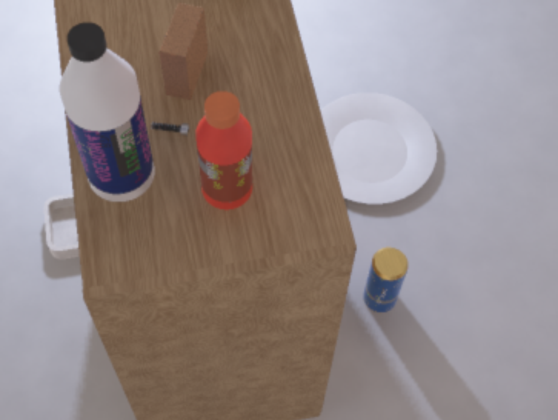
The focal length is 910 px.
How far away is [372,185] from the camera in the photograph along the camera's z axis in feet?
5.052

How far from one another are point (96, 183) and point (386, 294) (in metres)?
0.627

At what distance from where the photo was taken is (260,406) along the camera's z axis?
1256 millimetres

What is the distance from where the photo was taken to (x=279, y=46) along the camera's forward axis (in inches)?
38.38

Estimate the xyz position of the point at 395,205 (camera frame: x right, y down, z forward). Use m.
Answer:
(0.195, -0.008, 1.530)

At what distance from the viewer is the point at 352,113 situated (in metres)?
1.604

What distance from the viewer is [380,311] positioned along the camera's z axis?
1.430 m

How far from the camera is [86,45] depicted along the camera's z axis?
70.8cm

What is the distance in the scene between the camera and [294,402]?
1.268 metres

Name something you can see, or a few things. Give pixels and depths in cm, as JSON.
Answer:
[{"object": "plate", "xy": [378, 146], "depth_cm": 157.9}, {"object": "can", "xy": [385, 279], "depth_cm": 132.4}, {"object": "bottle", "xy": [225, 153], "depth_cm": 79.2}]

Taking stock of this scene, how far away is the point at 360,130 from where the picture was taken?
1.594m

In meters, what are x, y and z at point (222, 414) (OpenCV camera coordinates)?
(-0.078, 0.281, 1.254)
